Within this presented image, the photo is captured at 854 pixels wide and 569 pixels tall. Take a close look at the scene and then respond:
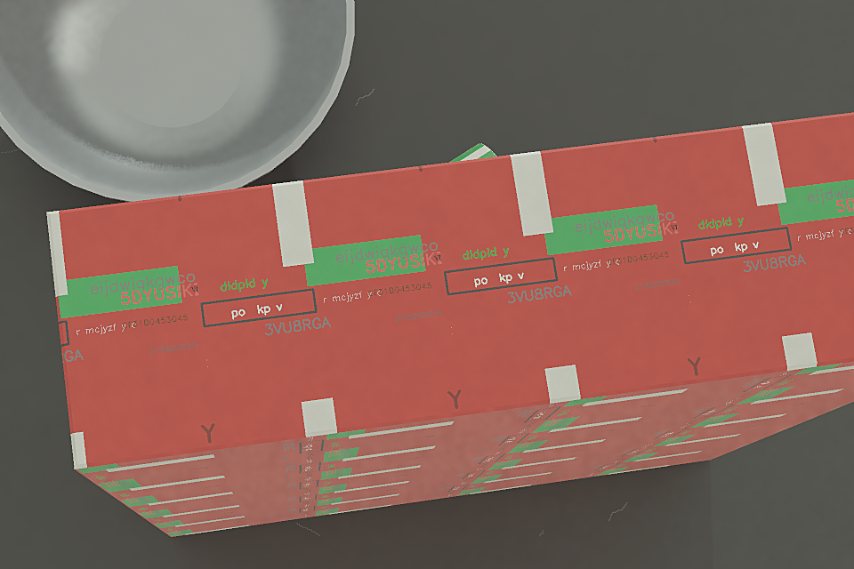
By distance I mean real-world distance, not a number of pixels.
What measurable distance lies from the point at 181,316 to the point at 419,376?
53 millimetres

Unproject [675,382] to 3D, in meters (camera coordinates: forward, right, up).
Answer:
(0.375, 0.054, -0.021)

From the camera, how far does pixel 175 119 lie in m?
0.664

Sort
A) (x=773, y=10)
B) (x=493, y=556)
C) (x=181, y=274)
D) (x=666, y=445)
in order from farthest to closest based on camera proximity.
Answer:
1. (x=773, y=10)
2. (x=493, y=556)
3. (x=666, y=445)
4. (x=181, y=274)

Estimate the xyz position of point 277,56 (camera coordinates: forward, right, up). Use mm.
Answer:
(667, -58, 88)

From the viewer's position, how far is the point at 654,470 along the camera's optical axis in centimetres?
65.5

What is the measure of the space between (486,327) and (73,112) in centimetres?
32.5

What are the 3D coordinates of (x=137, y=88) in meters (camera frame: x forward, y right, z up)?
(0.665, -0.111, 0.075)

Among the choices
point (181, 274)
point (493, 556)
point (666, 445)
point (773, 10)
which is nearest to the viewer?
point (181, 274)

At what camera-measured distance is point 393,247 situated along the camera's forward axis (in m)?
0.376

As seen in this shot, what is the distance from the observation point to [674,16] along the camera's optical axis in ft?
2.267

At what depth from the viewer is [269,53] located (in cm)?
66.9

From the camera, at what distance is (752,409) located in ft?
1.518

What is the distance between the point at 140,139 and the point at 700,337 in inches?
13.23

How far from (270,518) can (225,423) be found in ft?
0.842

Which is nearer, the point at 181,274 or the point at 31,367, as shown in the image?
the point at 181,274

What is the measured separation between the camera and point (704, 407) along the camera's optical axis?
437 millimetres

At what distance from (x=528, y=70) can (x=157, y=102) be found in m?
0.146

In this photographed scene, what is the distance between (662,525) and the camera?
0.651 metres

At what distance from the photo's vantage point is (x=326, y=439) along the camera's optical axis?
0.379 m

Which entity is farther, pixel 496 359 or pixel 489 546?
pixel 489 546

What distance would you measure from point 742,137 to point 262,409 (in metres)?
0.123

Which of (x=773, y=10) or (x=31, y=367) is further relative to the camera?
(x=773, y=10)
